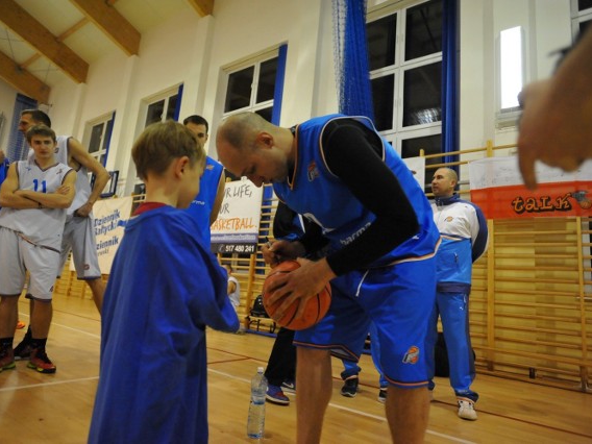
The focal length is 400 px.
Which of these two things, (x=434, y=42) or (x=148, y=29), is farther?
(x=148, y=29)

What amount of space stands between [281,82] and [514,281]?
4.93m

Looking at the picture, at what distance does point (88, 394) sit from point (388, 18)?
6.61m

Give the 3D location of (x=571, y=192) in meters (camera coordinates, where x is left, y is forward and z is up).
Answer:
(-2.79, 4.13, 0.30)

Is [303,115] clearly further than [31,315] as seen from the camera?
Yes

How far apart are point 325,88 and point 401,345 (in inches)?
226

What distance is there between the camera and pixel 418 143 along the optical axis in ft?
19.0

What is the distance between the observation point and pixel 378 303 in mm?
1409

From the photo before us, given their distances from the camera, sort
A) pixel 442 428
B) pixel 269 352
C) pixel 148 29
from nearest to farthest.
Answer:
pixel 442 428 < pixel 269 352 < pixel 148 29

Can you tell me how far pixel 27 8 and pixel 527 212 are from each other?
12.6 meters

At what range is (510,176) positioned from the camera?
4.41 meters

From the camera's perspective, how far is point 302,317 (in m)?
1.42

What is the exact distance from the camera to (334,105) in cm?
628

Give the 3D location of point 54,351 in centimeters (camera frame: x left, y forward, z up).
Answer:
(199, 319, -107)

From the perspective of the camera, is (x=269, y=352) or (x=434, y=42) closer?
(x=269, y=352)

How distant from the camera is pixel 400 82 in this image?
20.0ft

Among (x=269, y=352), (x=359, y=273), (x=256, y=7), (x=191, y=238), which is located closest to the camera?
(x=191, y=238)

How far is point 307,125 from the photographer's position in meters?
1.46

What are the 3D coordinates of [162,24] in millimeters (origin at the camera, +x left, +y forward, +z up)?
(3340, 9764, 4918)

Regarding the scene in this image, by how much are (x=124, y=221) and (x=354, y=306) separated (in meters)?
7.59

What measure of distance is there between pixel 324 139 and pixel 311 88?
211 inches

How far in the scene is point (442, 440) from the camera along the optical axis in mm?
2093

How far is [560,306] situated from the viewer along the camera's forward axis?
167 inches
